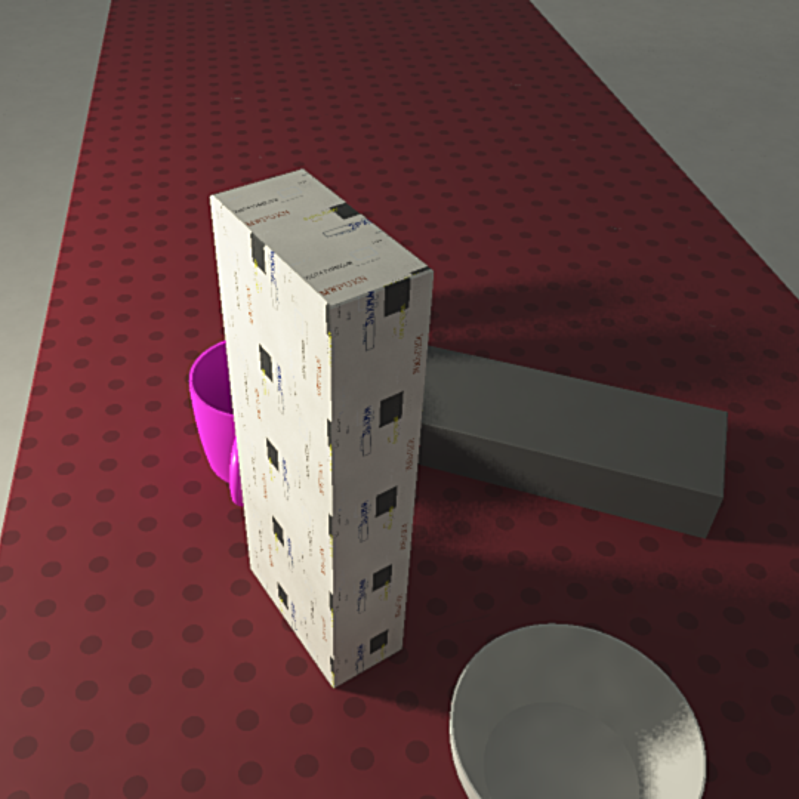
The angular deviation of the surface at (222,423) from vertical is 1°.
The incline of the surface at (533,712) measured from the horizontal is 1°.
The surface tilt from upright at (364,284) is 89°.
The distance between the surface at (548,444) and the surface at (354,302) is 11.2 inches.
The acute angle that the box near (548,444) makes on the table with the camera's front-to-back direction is 75°.
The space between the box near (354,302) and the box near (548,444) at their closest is 3.3 inches.
